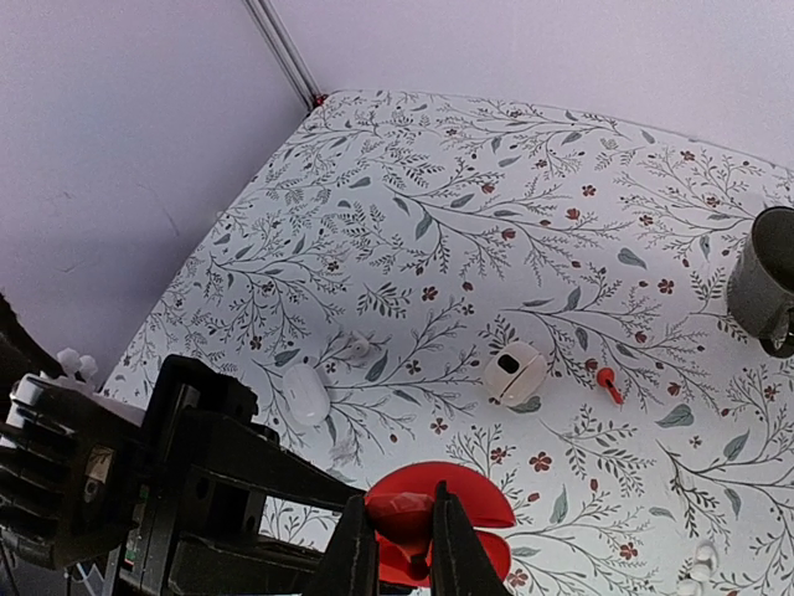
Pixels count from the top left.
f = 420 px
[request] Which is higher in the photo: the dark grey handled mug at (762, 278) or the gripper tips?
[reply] The dark grey handled mug at (762, 278)
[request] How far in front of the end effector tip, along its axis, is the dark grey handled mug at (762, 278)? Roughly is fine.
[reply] 16 centimeters
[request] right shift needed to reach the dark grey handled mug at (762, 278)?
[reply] Yes
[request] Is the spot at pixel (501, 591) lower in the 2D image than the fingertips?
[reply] Yes
